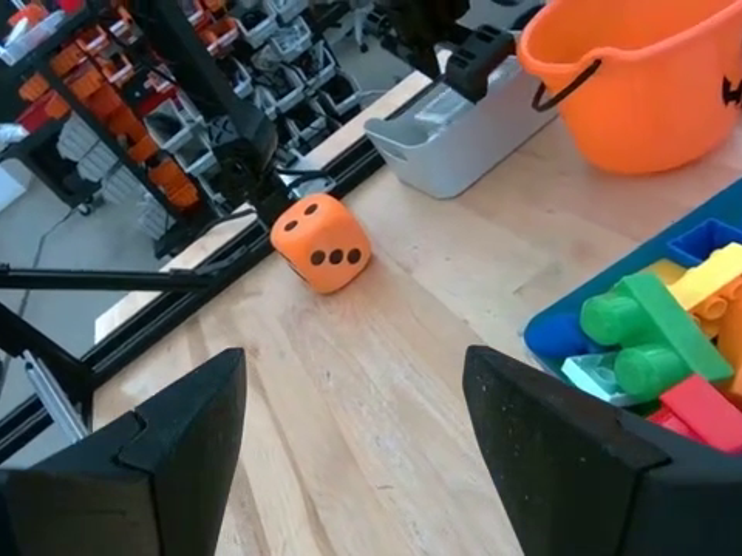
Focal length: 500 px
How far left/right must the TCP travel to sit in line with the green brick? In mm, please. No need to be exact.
Right by 158 mm.
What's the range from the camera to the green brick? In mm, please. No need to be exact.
255 mm.
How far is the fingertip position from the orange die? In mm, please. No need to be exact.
408 mm.
